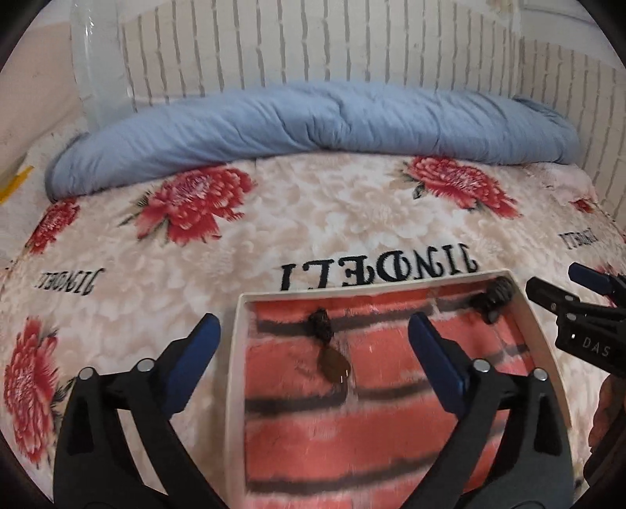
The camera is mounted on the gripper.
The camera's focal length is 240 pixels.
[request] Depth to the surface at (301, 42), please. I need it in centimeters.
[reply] 64.5cm
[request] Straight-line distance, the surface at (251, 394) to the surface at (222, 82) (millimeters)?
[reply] 979mm
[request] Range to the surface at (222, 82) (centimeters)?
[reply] 71.6cm
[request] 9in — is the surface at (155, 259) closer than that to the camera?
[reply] No
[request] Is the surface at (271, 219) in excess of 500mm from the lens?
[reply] No
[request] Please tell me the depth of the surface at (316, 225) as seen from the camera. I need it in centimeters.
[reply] 35.2cm
